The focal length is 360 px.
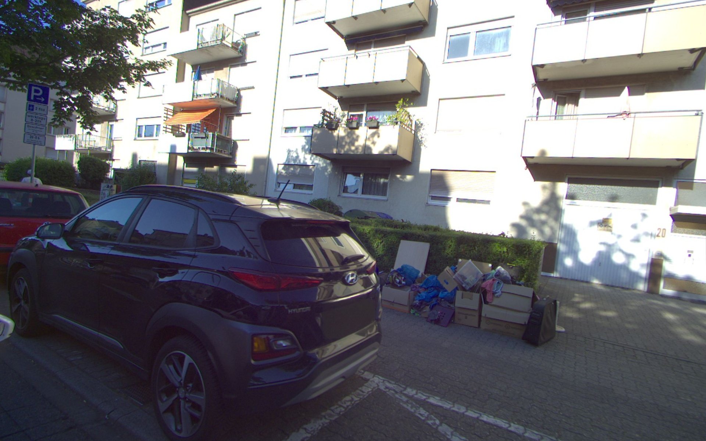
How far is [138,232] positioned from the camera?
280 cm

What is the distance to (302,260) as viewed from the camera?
8.50 feet

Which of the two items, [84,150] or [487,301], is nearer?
[487,301]

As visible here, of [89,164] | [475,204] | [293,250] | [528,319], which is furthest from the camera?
[89,164]

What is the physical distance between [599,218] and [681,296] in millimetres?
2940

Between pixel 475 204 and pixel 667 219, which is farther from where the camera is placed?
pixel 475 204

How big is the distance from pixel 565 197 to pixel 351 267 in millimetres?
11668

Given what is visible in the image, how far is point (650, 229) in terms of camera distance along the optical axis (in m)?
10.9

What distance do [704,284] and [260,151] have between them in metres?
18.3

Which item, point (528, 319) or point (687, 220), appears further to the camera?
point (687, 220)

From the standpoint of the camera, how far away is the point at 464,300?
5.46 meters

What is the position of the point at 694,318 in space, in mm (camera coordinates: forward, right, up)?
(7765, 7264, -1807)

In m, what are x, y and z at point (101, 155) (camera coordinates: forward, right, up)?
(27.13, -18.94, 5.39)

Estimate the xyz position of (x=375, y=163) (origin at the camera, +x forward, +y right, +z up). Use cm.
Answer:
(1568, 91, 277)

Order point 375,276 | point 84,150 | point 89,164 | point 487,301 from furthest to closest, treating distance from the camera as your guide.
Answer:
point 84,150 → point 89,164 → point 487,301 → point 375,276

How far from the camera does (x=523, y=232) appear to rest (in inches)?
495

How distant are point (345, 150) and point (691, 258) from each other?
11.5 metres

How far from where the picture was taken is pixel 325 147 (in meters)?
15.1

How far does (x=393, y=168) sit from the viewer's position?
597 inches

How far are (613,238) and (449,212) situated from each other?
5.23 m

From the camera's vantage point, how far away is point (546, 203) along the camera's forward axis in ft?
40.2

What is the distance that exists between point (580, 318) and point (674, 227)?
675cm

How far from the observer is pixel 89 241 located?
3.05 m
